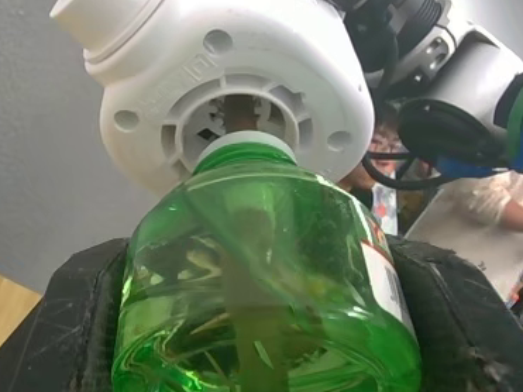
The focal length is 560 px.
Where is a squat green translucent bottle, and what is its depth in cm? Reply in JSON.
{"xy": [264, 306], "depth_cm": 6.7}
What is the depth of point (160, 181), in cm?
13.0
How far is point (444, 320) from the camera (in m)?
0.070
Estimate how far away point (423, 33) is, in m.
0.281
